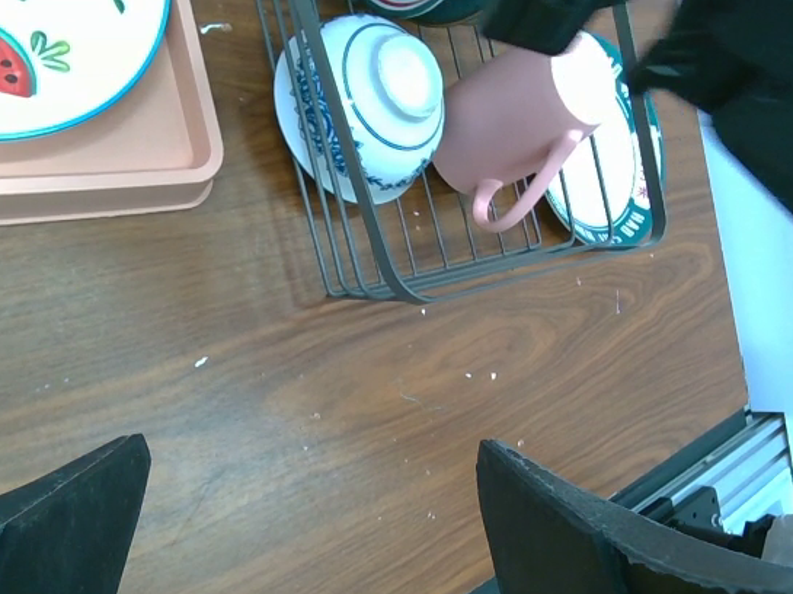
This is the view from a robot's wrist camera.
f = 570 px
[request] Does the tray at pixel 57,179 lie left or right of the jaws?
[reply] left
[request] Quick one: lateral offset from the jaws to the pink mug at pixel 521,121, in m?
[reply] right 0.121 m
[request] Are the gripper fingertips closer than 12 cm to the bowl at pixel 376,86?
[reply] nope
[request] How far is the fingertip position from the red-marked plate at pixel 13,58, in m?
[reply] 0.250 m
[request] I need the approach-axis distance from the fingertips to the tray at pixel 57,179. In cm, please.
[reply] 15.9 cm
